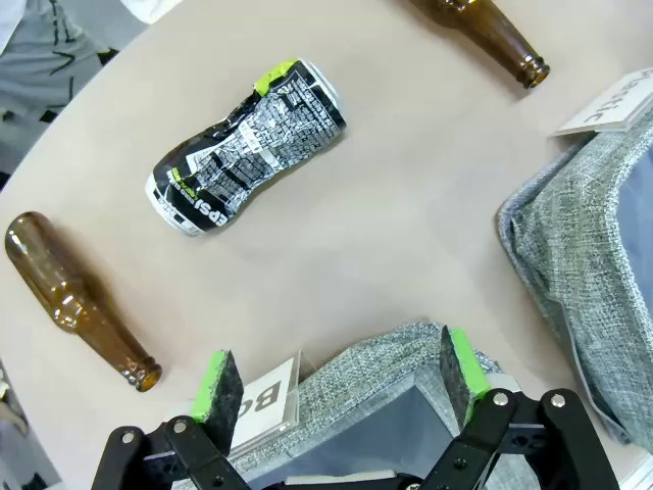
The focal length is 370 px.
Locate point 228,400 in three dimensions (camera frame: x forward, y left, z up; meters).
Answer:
(0.118, 0.034, -0.052)

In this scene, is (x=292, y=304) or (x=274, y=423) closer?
(x=274, y=423)

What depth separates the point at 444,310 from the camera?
231 millimetres

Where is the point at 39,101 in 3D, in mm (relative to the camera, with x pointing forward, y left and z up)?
(688, 743, 385)

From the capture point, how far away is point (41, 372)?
27.6 cm

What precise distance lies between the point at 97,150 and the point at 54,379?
8.77 inches

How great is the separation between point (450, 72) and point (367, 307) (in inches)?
7.24

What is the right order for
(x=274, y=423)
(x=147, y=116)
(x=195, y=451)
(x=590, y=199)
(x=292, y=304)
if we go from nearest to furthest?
(x=195, y=451) → (x=590, y=199) → (x=274, y=423) → (x=292, y=304) → (x=147, y=116)

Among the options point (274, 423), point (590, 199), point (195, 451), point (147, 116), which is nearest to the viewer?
point (195, 451)

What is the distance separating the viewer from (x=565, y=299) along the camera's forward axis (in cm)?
16.2

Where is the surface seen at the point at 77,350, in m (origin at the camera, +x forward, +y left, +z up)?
(0.270, 0.224, -0.090)

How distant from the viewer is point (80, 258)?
0.908 feet

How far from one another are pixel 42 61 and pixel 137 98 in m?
0.666

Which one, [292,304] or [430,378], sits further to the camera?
[292,304]

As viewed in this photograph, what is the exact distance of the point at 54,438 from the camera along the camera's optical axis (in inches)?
10.58

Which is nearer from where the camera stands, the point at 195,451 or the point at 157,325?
the point at 195,451

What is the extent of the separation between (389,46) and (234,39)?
0.433 ft

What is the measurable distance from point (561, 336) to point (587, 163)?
0.113m

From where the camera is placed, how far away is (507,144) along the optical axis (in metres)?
0.235

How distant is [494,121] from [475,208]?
68 mm

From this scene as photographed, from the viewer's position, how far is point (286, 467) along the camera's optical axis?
226 mm

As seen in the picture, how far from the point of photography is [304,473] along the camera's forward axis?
0.738ft

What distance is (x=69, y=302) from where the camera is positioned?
9.15 inches
